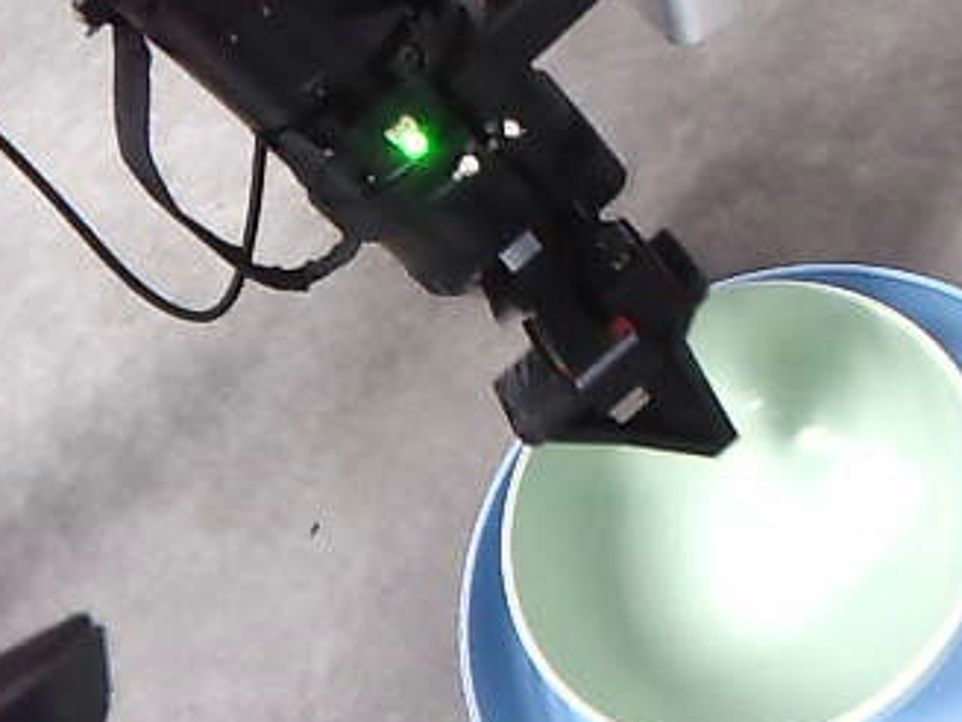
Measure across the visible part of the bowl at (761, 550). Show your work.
Physical size: about 13.5 cm
Opposite edges: (567, 704), (958, 367)
Apparent size = sqrt((958 - 567)^2 + (704 - 367)^2) = 516 px
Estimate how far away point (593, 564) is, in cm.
38.8
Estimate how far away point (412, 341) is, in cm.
49.6
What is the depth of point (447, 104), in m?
0.28
